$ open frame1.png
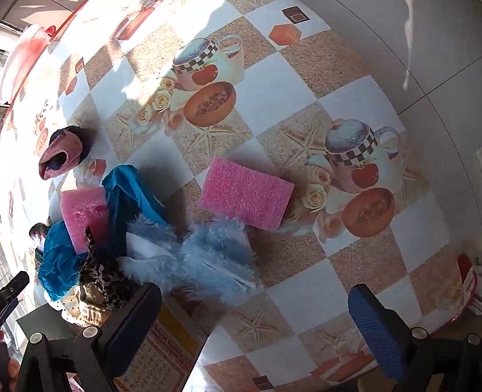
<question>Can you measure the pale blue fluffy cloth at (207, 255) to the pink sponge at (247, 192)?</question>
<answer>about 0.059 m</answer>
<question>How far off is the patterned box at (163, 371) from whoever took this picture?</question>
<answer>about 0.137 m</answer>
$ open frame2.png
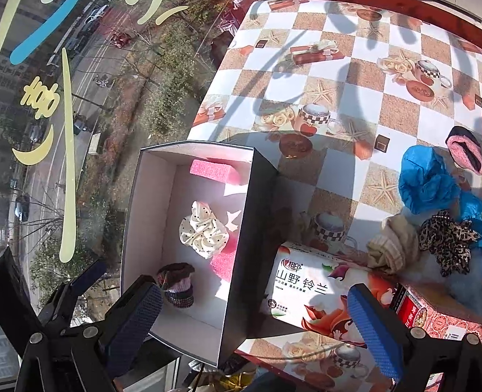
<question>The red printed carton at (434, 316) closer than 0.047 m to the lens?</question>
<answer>no</answer>
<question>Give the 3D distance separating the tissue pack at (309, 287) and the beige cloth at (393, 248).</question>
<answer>about 0.113 m</answer>
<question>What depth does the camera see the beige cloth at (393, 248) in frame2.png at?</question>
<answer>about 0.216 m</answer>
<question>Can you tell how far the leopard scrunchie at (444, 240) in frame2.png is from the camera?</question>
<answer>about 0.199 m</answer>
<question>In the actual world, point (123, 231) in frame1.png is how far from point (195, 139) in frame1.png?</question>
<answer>about 0.111 m</answer>
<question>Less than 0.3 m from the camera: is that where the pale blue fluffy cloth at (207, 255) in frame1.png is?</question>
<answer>yes</answer>
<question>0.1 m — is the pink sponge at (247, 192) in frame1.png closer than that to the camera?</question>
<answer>no</answer>
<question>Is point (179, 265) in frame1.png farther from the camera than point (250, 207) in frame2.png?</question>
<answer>no</answer>
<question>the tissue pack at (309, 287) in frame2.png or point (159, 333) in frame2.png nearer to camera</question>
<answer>the tissue pack at (309, 287) in frame2.png</answer>
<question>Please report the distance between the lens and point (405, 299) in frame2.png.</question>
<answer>about 0.181 m</answer>
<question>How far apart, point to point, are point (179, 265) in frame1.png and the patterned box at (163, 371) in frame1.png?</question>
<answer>about 0.097 m</answer>
